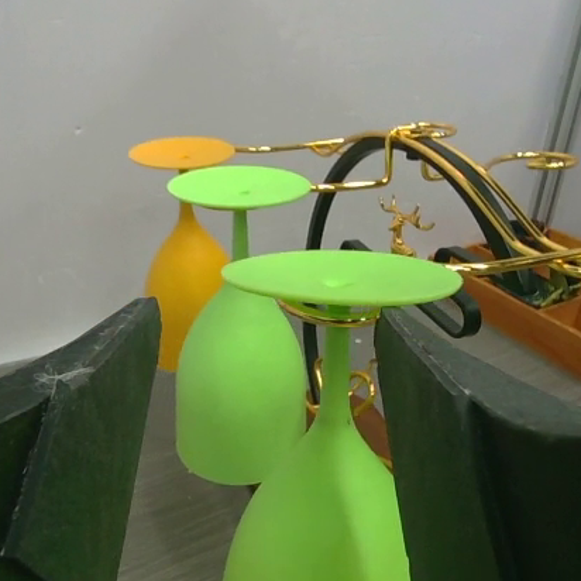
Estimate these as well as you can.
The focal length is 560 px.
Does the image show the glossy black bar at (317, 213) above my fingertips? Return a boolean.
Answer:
true
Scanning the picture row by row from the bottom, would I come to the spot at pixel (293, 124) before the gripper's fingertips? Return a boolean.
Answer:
false
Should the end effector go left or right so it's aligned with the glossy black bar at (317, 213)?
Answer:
right
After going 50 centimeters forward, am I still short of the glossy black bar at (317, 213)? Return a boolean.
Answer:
false
